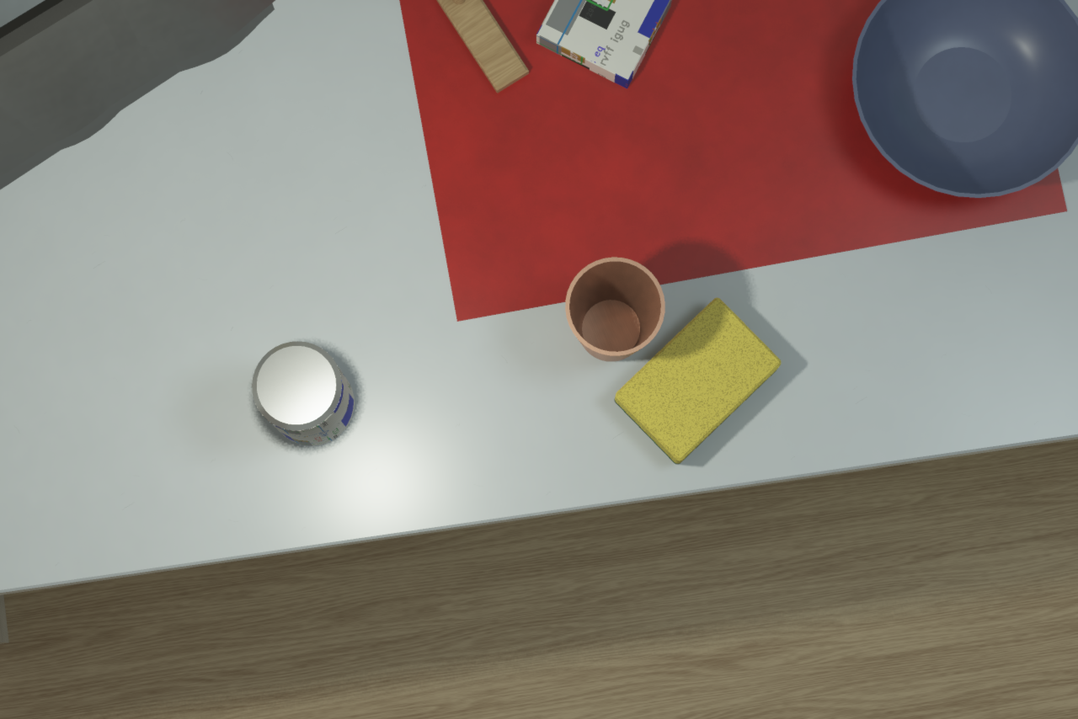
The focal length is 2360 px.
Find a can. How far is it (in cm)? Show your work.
Position in the image: (303, 393)
Edge pixels: (272, 424), (335, 362)
Size in the image = √((335 - 272)² + (424 - 362)²) = 88 px
Real size ≈ 6.4 cm
Depth = focal length × real size / size in the image = 2360 × 6.4 / 88 = 171.6 cm
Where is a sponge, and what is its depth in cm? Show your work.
Position in the image: (696, 380)
Edge pixels: (644, 431), (749, 329)
Size in the image = √((749 - 644)² + (431 - 329)²) = 146 px
Real size ≈ 11.3 cm
Depth = focal length × real size / size in the image = 2360 × 11.3 / 146 = 182.7 cm
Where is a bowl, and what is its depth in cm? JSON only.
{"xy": [970, 91], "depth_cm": 187.0}
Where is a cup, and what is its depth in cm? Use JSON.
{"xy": [615, 308], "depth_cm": 184.8}
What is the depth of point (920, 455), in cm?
183.6
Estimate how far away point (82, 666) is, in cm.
242.3
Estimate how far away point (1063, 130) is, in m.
1.83
